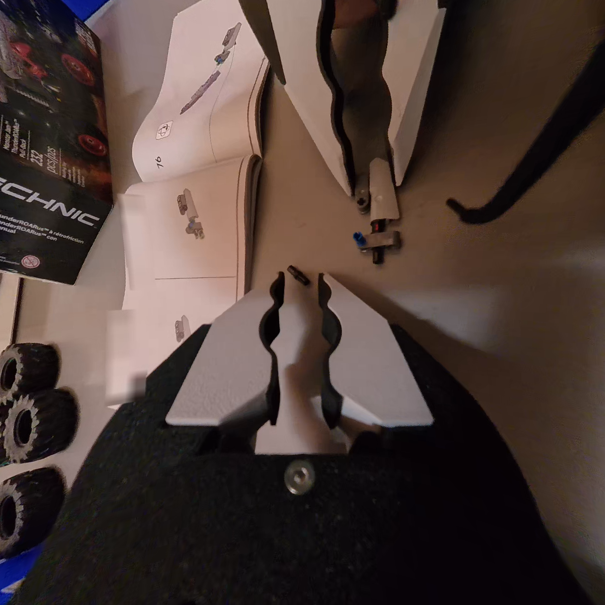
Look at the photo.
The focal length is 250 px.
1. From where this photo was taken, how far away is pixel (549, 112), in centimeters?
12.3
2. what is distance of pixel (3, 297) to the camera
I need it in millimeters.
303
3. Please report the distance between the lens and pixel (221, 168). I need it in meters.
0.184
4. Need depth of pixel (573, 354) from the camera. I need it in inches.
4.2
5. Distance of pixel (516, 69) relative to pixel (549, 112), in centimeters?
3.2
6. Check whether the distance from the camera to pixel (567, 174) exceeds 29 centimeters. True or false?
False
